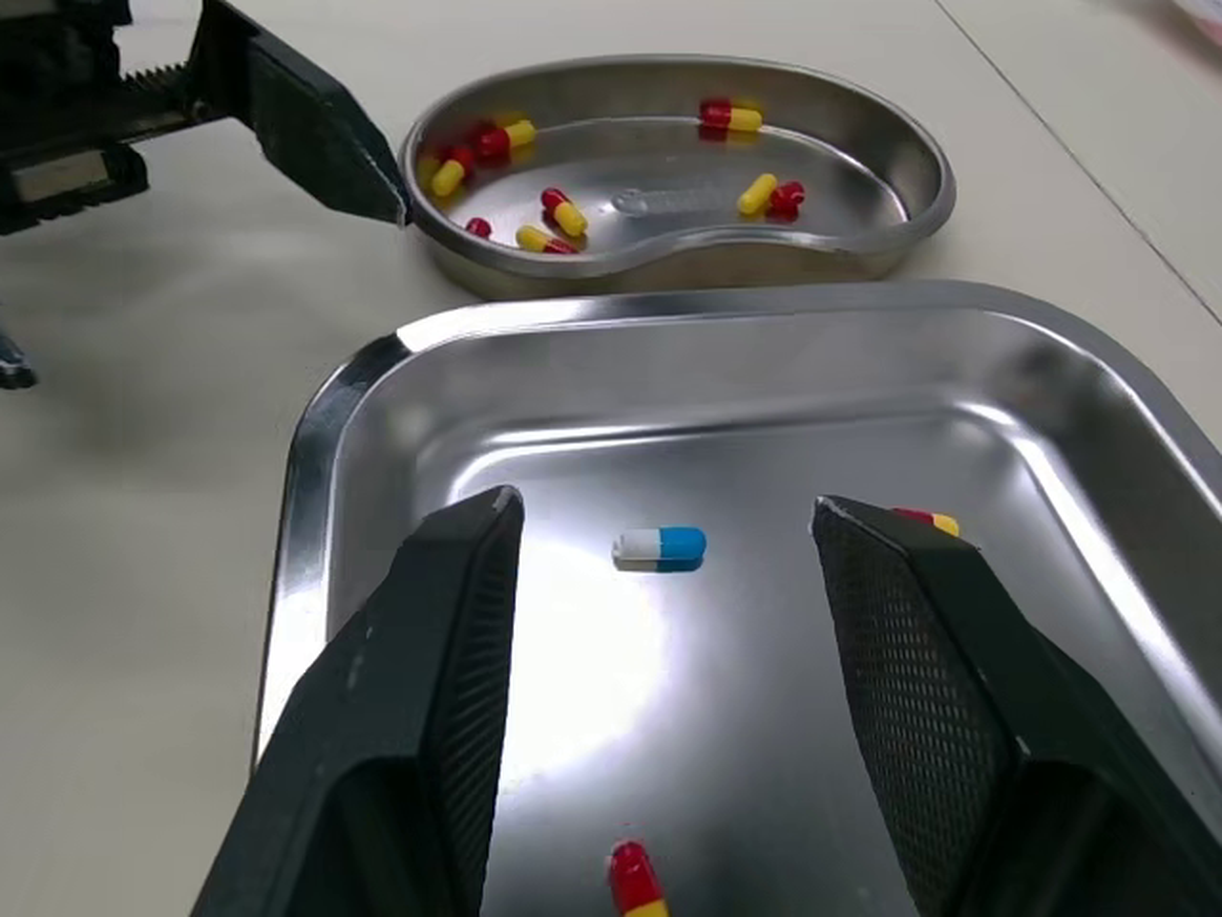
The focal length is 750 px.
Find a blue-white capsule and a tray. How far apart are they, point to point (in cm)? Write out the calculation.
Blue-white capsule: pixel (669, 549), depth ≈ 18.0 cm
Tray: pixel (680, 711), depth ≈ 15.8 cm
Offset in the image plane ≈ 3.2 cm
Depth offset = 18.0 - 15.8 = 2.2 cm
Total distance = √(offset in the image plane² + depth offset²) = √(3.2² + 2.2²) = 3.9 cm
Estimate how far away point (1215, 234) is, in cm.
28.8
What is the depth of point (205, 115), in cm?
19.1
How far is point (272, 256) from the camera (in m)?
0.234
